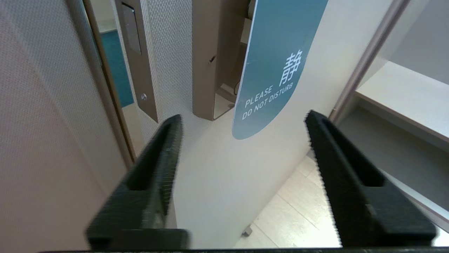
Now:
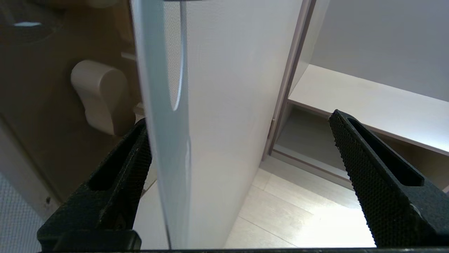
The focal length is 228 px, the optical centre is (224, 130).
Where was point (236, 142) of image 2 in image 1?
[297, 113]
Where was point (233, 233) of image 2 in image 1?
[269, 207]
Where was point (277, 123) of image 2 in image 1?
[336, 115]
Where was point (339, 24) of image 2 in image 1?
[439, 18]
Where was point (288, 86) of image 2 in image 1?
[359, 78]
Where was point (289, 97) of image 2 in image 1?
[356, 90]
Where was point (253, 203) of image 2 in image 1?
[293, 186]
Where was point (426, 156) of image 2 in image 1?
out of view
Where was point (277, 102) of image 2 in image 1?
[343, 92]
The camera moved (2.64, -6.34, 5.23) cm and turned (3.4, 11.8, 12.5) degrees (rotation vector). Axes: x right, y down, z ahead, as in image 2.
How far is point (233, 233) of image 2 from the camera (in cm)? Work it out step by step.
Match in image 1: (269, 207)
Lens distortion: small
Without the rotation = (269, 207) rotated by (-3.4, -11.8, -12.5) degrees = (239, 214)
Shift in y = 214 - 233 = -19 px
Pixels from centre = 214 - 130 = 84 px
Depth = (focal length · move down - pixels from centre · move ahead) / shift = (228 · (-6.34) - 84 · 5.23) / (-19) = (-1445.52 - 439.32) / (-19) = -1884.84 / (-19) = 99.2 cm
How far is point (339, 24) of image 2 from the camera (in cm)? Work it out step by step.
Match in image 1: (439, 18)
Lens distortion: small
Without the rotation = (439, 18) rotated by (-3.4, -11.8, -12.5) degrees = (338, 16)
Shift in y = 16 - 24 = -8 px, too small to triangulate
Depth by eye ≈ 104.6 cm
